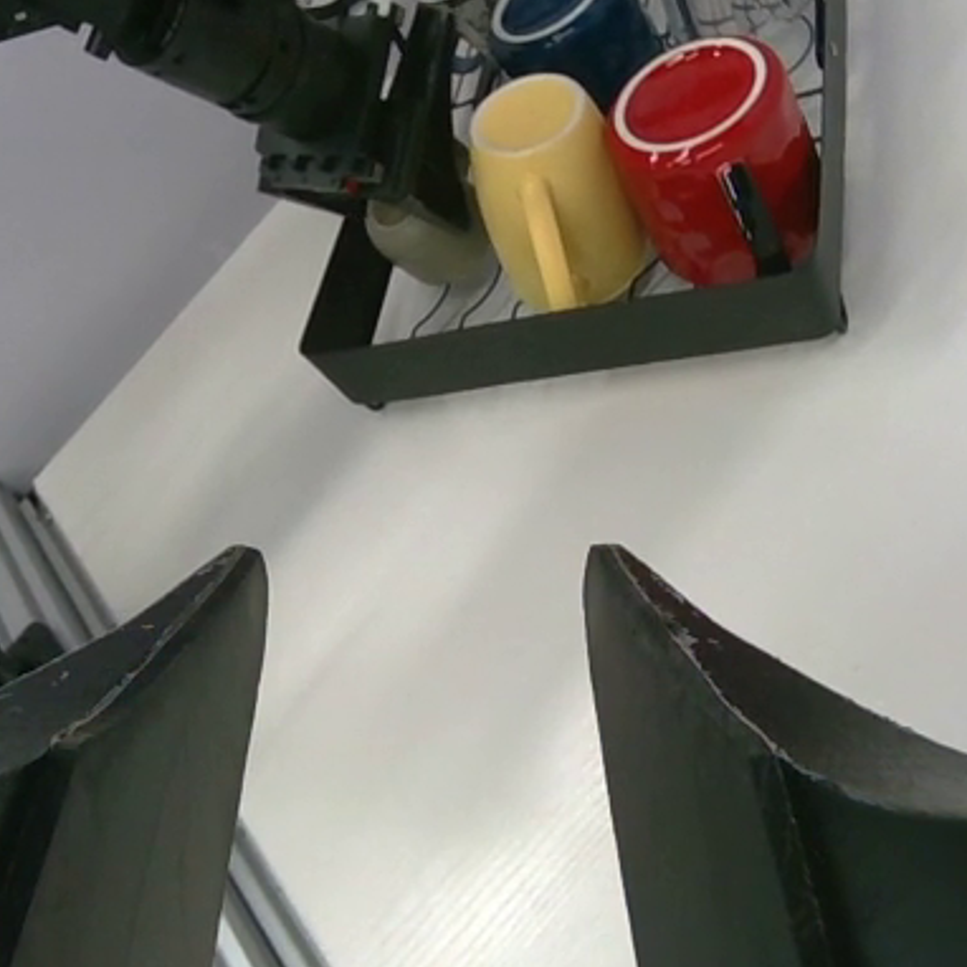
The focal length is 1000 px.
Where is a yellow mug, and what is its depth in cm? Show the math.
Location: (563, 229)
Edges: (485, 217), (612, 173)
Span in the image = √((612 - 485)² + (217 - 173)²) = 134 px
True span ≈ 6.5 cm
Depth = focal length · true span / span in the image = 1000 · 6.5 / 134 = 48.5 cm
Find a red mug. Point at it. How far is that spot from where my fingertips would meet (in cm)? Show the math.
Where the fingertips would meet: at (423, 563), depth ≈ 14.9 cm
Red mug: at (710, 110), depth ≈ 43.2 cm
Ahead = object depth - fingertip depth = 43.2 - 14.9 = 28.3 cm
Right of the fingertips ≈ 11.8 cm
Down from the fingertips ≈ -15.9 cm
Total distance = √(ahead² + right² + down²) = √(28.3² + 11.8² + (-15.9)²) = 34.5 cm
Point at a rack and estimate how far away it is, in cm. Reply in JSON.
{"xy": [467, 337], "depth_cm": 50.5}
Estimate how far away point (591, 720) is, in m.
0.43
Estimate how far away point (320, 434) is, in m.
0.63
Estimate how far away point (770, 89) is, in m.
0.42
